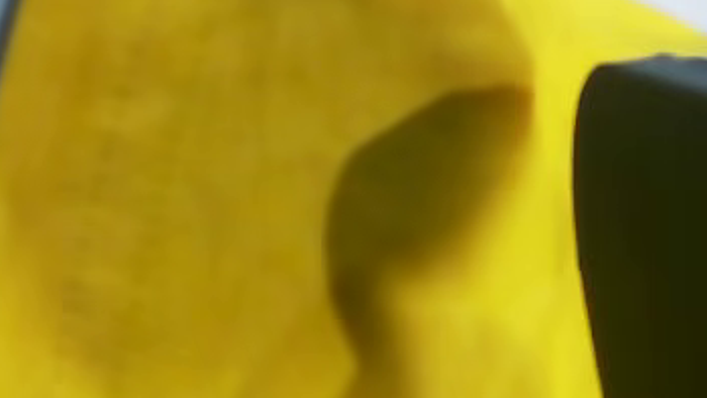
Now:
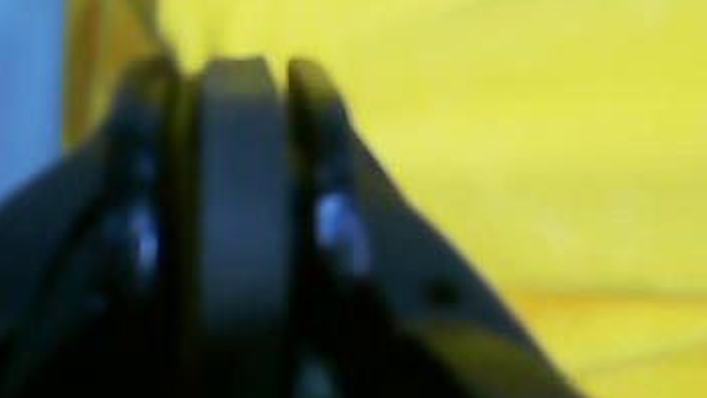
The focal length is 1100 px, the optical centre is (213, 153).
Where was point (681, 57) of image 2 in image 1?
out of view
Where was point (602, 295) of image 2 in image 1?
out of view
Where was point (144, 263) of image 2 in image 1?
on the gripper
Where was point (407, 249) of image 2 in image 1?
on the gripper
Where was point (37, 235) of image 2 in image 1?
on the gripper
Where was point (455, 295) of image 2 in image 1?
on the gripper
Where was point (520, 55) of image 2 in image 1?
out of view
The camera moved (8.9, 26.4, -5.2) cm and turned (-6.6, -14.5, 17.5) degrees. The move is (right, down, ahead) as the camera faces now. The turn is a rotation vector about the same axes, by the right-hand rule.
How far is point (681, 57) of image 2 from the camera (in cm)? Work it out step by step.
Match in image 1: out of view, so can't triangulate
Depth ~ 16.4 cm
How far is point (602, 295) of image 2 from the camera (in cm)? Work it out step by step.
Match in image 1: out of view, so can't triangulate
Depth ~ 16.4 cm
